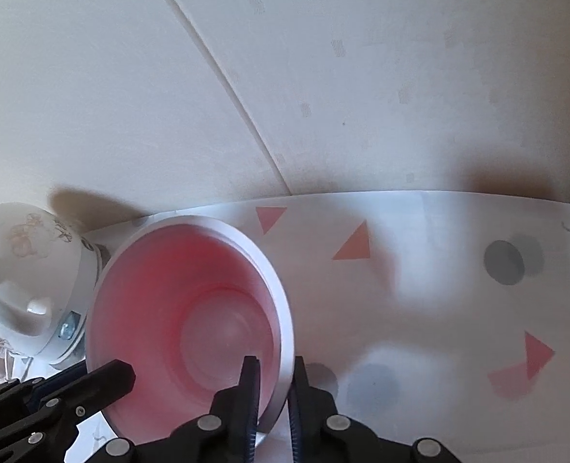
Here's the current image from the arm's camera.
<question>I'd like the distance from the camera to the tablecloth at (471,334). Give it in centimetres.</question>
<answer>13 centimetres</answer>
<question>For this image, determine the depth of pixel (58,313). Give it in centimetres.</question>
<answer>18 centimetres</answer>
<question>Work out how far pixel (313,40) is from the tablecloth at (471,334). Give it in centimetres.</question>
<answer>17 centimetres</answer>
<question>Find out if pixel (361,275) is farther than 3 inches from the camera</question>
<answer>yes</answer>
